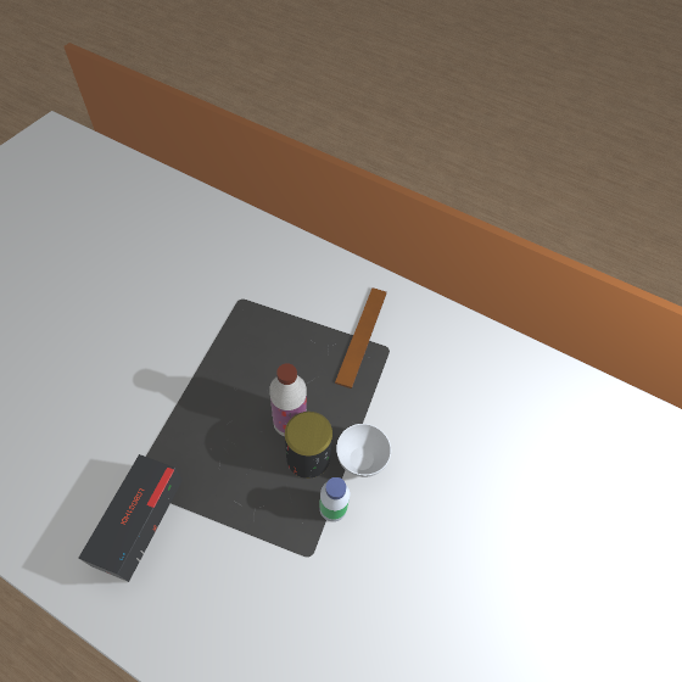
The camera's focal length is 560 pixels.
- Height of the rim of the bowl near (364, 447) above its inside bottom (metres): 0.044
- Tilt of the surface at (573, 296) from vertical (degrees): 0
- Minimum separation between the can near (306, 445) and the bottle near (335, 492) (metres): 0.035
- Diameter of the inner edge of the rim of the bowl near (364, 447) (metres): 0.087
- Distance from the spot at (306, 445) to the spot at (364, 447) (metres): 0.150
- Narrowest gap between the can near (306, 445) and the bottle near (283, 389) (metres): 0.009
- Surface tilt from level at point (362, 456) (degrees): 0
